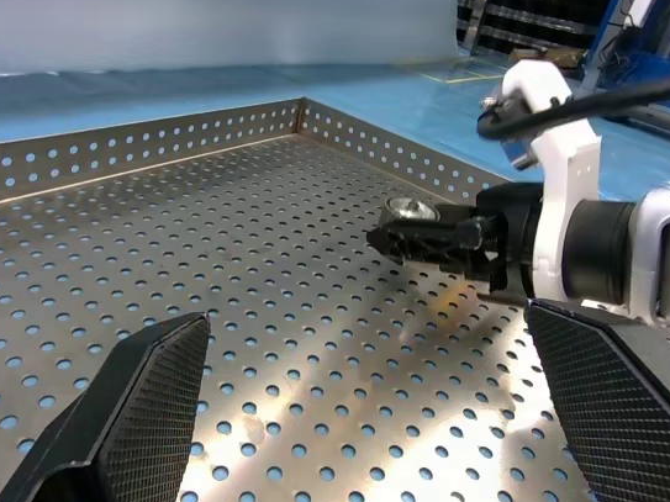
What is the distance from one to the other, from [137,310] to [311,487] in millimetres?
126

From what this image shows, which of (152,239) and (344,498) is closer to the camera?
(344,498)

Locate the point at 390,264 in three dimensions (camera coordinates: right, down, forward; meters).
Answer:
(0.037, 0.009, 0.327)

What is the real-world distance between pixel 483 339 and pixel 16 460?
8.90 inches

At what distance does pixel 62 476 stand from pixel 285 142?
17.82 inches

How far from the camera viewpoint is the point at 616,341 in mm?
77

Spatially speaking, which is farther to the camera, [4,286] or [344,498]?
[4,286]

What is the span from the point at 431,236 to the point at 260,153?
0.242m

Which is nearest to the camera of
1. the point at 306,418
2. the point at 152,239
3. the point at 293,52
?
the point at 306,418

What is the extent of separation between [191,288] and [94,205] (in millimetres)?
111

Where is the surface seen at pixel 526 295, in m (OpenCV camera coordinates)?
(0.095, 0.022, 0.244)

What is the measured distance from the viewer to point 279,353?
0.236 m

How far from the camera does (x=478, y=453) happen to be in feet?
0.680

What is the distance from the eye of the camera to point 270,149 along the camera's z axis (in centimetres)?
46.1

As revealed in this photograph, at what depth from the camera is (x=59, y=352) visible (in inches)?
8.33

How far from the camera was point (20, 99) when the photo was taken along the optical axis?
1.510ft

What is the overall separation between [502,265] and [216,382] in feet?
0.494

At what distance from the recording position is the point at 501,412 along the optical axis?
0.230m

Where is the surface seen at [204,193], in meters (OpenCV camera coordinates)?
(-0.098, -0.044, 0.364)

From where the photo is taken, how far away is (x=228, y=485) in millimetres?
174

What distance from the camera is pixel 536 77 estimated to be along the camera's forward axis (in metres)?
0.227

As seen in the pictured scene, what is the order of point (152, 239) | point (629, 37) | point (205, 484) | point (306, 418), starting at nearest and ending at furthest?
point (205, 484), point (306, 418), point (152, 239), point (629, 37)

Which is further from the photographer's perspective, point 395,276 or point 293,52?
point 293,52
